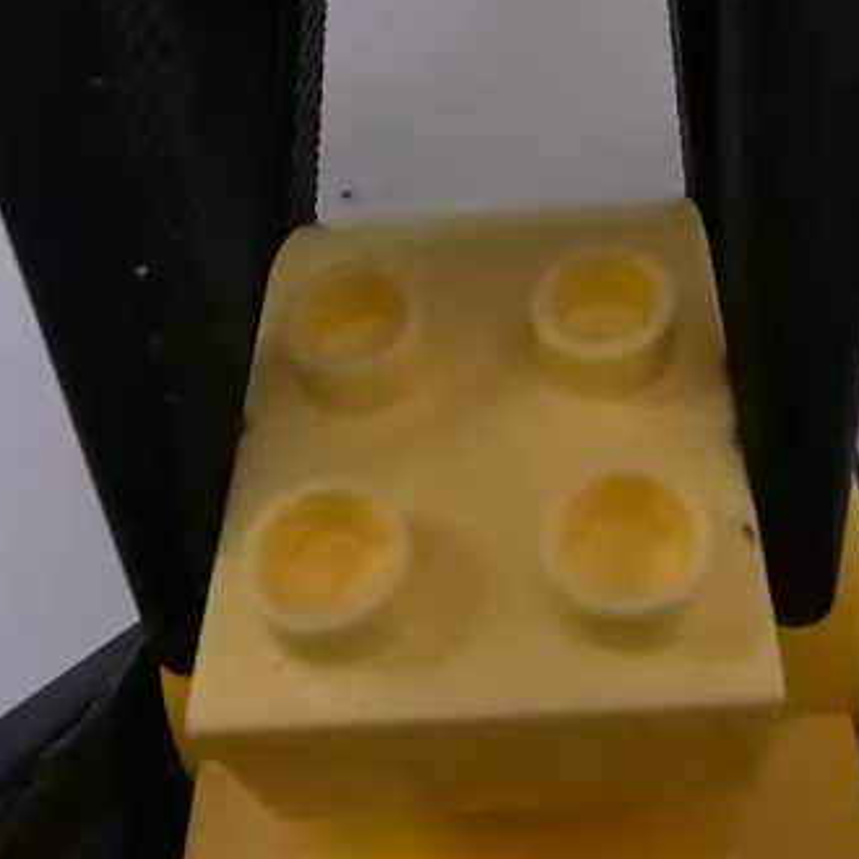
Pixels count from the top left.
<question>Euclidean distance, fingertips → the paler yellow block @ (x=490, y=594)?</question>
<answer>approx 3.7 centimetres</answer>
